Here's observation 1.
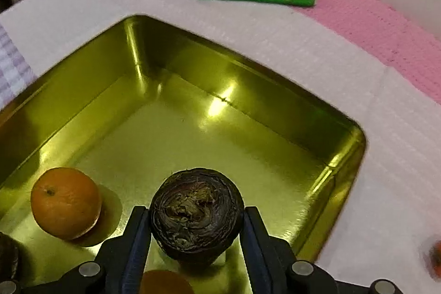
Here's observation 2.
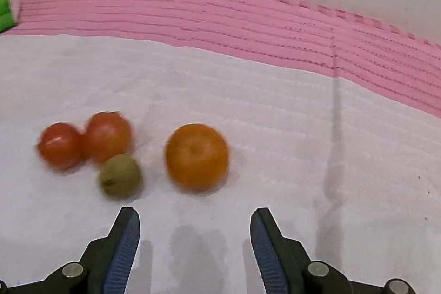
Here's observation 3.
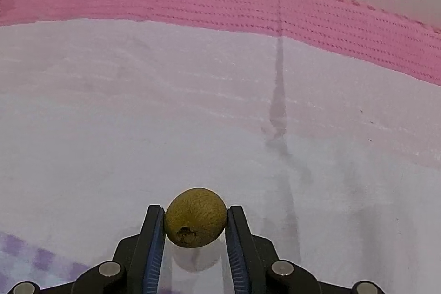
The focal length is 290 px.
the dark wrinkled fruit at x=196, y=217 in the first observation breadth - 0.038 metres
